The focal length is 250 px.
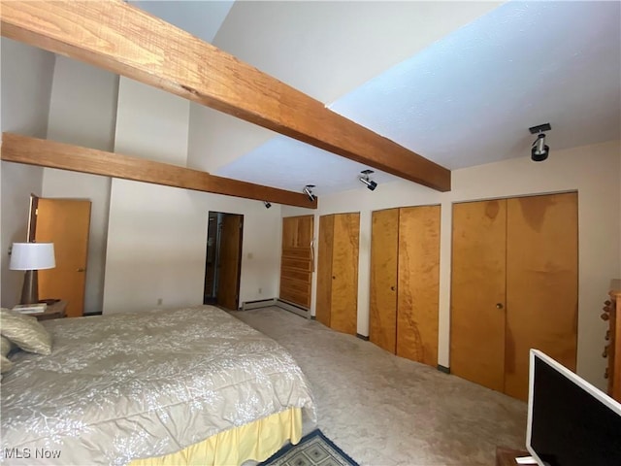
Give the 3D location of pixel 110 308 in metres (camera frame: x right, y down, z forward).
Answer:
(-3.20, 1.20, 4.02)

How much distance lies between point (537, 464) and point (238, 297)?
16.1 feet

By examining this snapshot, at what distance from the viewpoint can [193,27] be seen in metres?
3.93

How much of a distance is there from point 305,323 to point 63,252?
157 inches

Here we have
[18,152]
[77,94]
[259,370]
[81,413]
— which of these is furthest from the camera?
[77,94]

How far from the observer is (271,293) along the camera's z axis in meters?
5.72

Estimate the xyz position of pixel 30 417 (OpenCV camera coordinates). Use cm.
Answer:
(-119, 78, 107)

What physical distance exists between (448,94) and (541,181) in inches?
63.2

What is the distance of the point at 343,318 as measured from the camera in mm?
4168

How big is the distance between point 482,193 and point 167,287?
16.3 feet

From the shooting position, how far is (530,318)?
2.39 meters

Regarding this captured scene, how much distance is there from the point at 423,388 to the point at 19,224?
4.80 metres

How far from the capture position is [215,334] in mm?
2082

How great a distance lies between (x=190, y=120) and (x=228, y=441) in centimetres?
489

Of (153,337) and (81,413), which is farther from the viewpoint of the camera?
(153,337)

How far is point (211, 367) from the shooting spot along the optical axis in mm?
1530

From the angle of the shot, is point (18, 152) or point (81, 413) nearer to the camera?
point (81, 413)

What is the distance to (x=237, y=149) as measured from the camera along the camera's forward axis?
2.78 meters

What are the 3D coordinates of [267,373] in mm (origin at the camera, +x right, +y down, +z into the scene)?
(-283, 920, 1650)

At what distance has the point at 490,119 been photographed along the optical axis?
176 centimetres

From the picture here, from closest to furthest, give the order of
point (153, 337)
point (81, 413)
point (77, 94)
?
1. point (81, 413)
2. point (153, 337)
3. point (77, 94)

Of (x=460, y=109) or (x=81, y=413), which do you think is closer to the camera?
(x=81, y=413)

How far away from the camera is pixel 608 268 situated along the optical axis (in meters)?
1.98
